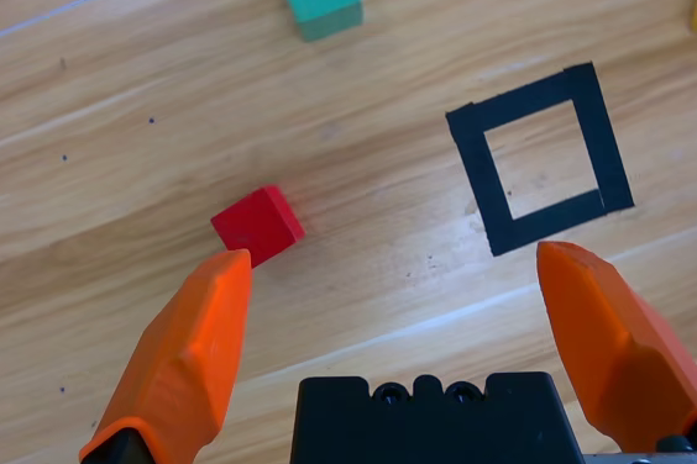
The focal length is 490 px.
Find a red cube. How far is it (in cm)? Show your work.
Position in the image: (256, 222)
Edge pixels: (241, 198), (275, 254)
Size in pixels = sqrt((275 - 241)**2 + (254 - 198)**2) = 66 px
Actual size ~ 3.9 cm
Distance from the camera = focal length * actual size / size in pixels = 490 * 3.9 / 66 = 29.0 cm
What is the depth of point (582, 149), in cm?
32.6
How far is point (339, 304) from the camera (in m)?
0.341
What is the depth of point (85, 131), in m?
0.332
